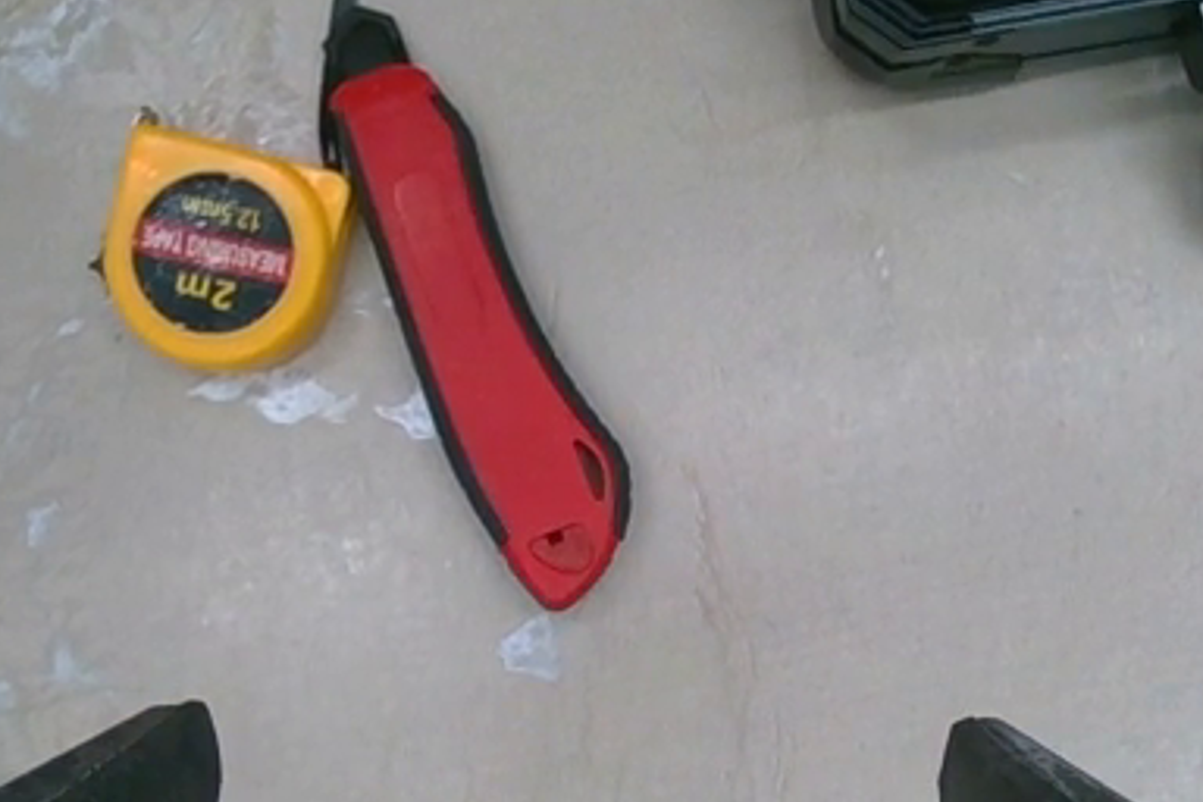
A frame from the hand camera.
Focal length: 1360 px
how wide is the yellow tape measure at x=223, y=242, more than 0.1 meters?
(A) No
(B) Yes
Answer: A
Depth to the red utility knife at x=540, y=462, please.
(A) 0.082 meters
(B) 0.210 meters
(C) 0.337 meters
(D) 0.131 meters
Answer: C
